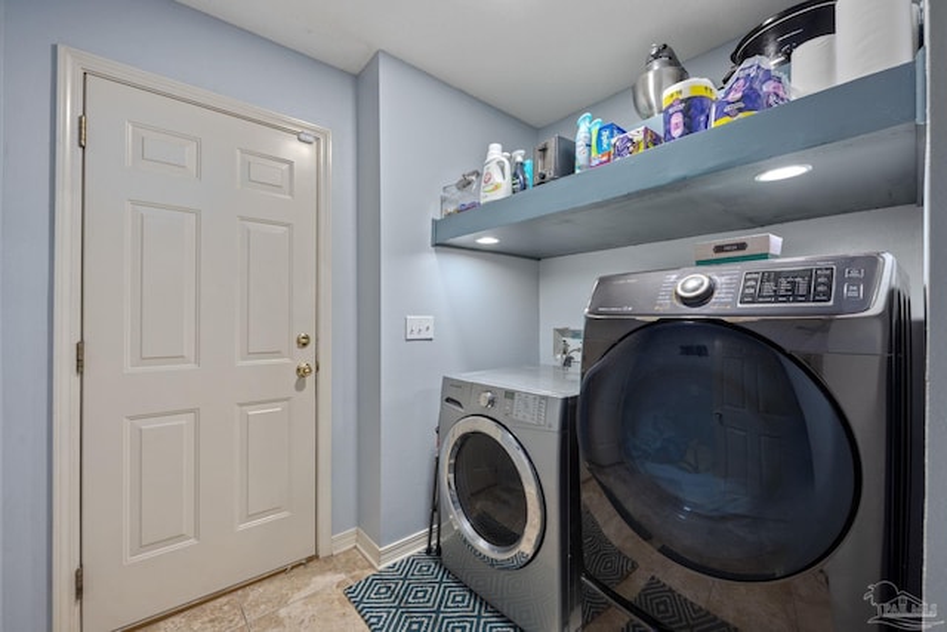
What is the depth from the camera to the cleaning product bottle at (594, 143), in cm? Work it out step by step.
Opposite edges: (597, 118), (591, 166)
True span parallel to the image plane ~ 17.4 cm
Span in pixels = sqrt((597 - 591)**2 + (166 - 118)**2) = 48 px
Focal length ~ 390 px
Distance from the camera = focal length * true span / span in pixels = 390 * 17.4 / 48 = 141.4 cm
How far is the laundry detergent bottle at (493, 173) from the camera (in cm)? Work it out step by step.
Opposite edges: (495, 143), (495, 200)
True span parallel to the image plane ~ 25.5 cm
Span in pixels = 200 - 143 = 57 px
Distance from the camera = focal length * true span / span in pixels = 390 * 25.5 / 57 = 174.5 cm
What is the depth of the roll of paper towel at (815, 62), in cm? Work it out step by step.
Opposite edges: (812, 39), (812, 93)
True span parallel to the image plane ~ 13.9 cm
Span in pixels = 93 - 39 = 54 px
Distance from the camera = focal length * true span / span in pixels = 390 * 13.9 / 54 = 100.4 cm
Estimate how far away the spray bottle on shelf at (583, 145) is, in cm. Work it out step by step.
Opposite edges: (584, 113), (580, 171)
True span parallel to the image plane ~ 21.5 cm
Span in pixels = sqrt((584 - 580)**2 + (171 - 113)**2) = 58 px
Distance from the camera = focal length * true span / span in pixels = 390 * 21.5 / 58 = 144.6 cm
